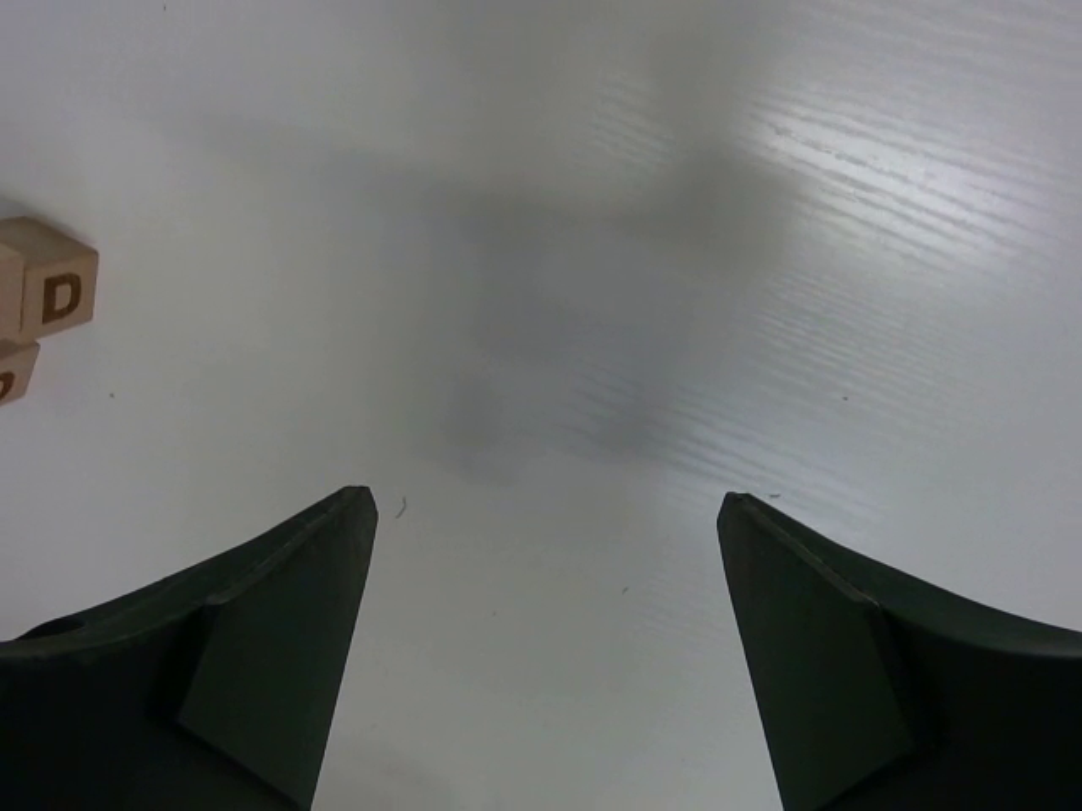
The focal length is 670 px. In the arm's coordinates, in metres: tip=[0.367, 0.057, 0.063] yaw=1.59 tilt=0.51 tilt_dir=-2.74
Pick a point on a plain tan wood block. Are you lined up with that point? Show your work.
Plain tan wood block: at (9, 261)
Where the gripper would land: (591, 390)
Offset right in the image ≈ -0.180 m
Offset up in the image ≈ 0.042 m
Image right, in the arm's axes = (cos(yaw), sin(yaw)) = (cos(1.59), sin(1.59)) = (-0.019, 1.000)
Image up, in the arm's axes = (-sin(yaw), cos(yaw)) = (-1.000, -0.019)
Move = offset right × image right + offset up × image up = -0.180 × (-0.019, 1.000) + 0.042 × (-1.000, -0.019) = (-0.039, -0.181) m
New position = tip + move = (0.367, 0.057) + (-0.039, -0.181) = (0.328, -0.124) m
Distance to move = √((-0.039)² + (-0.181)²) = 0.185 m
Lined up (within 0.02 m)? 0.185 ≥ 0.02, so no
